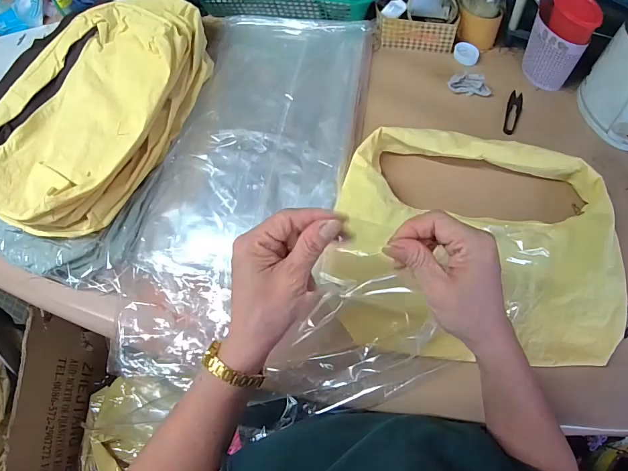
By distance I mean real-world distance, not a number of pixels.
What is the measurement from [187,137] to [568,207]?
53.1 centimetres

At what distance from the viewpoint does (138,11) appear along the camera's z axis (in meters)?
0.518

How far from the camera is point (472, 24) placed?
572mm

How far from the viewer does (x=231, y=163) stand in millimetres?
522

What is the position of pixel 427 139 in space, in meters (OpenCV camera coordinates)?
(0.142, -0.119, 0.490)

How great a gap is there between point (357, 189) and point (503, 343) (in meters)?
0.248

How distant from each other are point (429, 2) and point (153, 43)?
17.53 inches

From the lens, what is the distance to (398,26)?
1.900 feet

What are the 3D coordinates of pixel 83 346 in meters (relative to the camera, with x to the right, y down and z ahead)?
(-0.529, 0.255, 0.819)

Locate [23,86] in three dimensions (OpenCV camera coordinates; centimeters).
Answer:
(-45.6, -24.0, 50.1)

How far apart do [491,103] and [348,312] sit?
0.388m

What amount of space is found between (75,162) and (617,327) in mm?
699

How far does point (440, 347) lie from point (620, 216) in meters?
0.352

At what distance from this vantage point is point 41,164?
1.467 ft

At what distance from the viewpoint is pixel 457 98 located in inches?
22.12

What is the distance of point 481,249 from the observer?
0.279m

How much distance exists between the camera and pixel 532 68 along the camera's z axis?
560mm

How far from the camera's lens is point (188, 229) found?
1.616 ft
